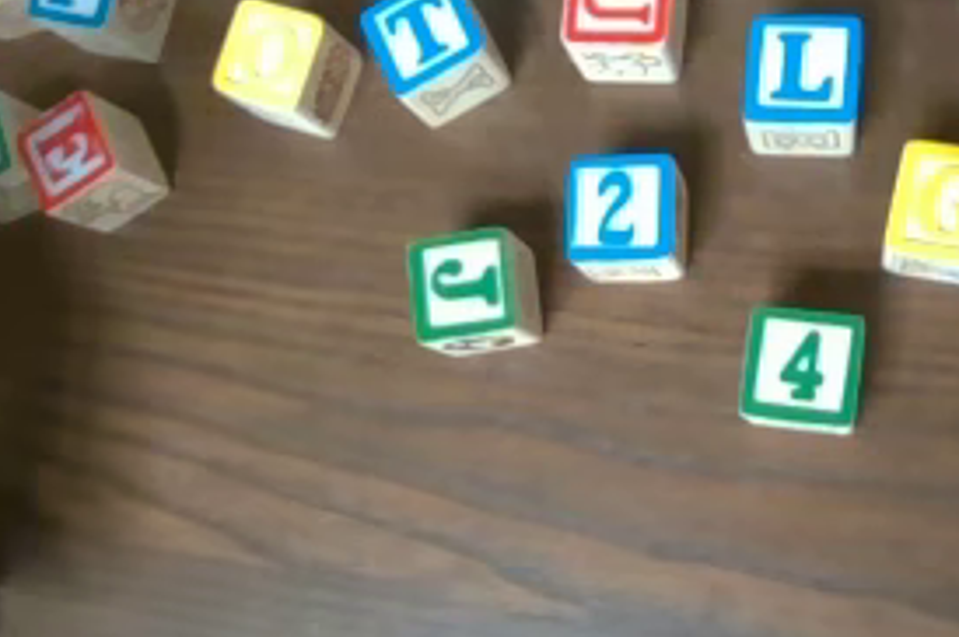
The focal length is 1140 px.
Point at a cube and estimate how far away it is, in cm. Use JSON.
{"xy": [477, 309], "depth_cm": 32.2}
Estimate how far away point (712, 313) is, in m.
0.338
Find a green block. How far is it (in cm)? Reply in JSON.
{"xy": [796, 393], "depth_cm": 30.1}
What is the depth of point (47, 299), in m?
0.387
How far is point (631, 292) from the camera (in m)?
0.344
